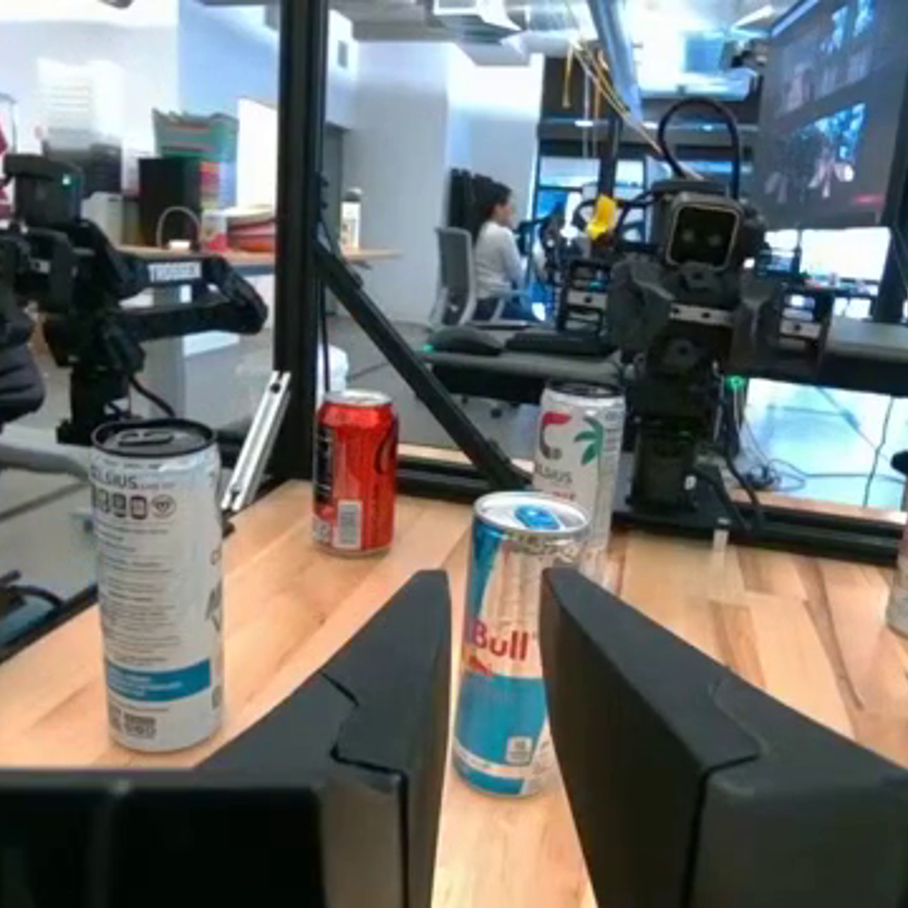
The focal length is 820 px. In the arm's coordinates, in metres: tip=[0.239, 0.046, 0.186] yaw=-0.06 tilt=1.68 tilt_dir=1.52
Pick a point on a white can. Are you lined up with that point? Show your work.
White can: pixel (573, 457)
Where the gripper would land if it went straight down: below the picture
Error right in the picture ≈ 0.094 m
Error up in the picture ≈ 0.418 m
Picture right, in the arm's axes = (cos(yaw), sin(yaw)) = (cos(-0.06), sin(-0.06)) = (0.998, -0.060)
Picture up, in the arm's axes = (-sin(yaw), cos(yaw)) = (0.060, 0.998)
Move = error right * picture right + error up * picture up = 0.094 * (0.998, -0.060) + 0.418 * (0.060, 0.998) = (0.119, 0.412) m
New position = tip + move = (0.239, 0.046) + (0.119, 0.412) = (0.358, 0.458) m
Length of the move = sqrt(0.119^2 + 0.412^2) = 0.429 m
Lined up (within 0.02 m)? 0.429 >= 0.02, so no
